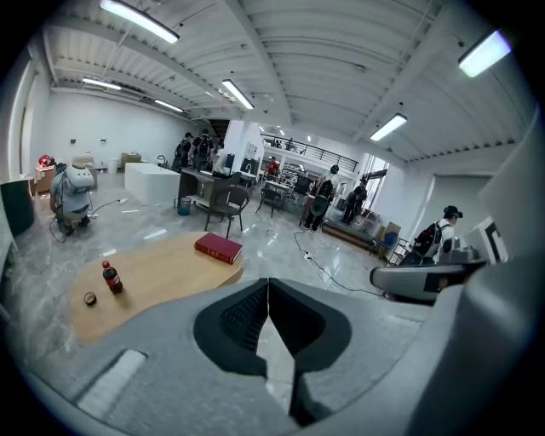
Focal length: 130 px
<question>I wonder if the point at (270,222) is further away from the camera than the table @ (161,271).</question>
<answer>Yep</answer>
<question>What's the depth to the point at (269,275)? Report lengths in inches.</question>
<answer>54.4 in</answer>
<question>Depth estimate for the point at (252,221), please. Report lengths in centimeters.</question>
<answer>262.5 cm</answer>
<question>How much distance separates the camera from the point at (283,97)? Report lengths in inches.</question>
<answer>88.1 in</answer>
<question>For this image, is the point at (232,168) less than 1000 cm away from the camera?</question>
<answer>Yep</answer>
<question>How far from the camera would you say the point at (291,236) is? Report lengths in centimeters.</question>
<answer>255.0 cm</answer>
